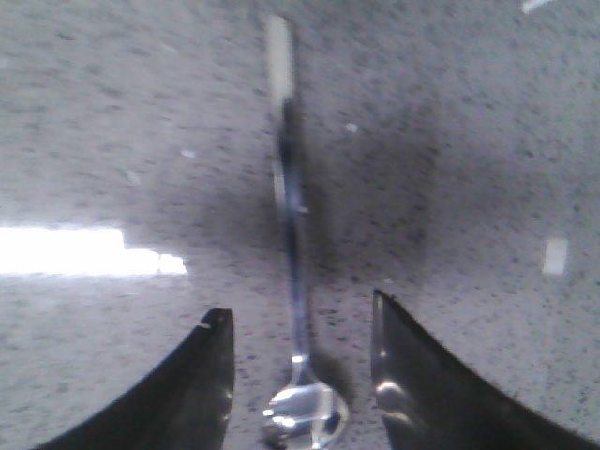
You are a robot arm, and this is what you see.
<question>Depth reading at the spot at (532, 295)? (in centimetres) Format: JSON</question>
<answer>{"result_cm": 20.7}</answer>
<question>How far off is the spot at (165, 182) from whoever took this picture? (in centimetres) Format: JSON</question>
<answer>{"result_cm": 17.5}</answer>
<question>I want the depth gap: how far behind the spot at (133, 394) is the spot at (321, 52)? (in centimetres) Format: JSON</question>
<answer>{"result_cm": 9.9}</answer>
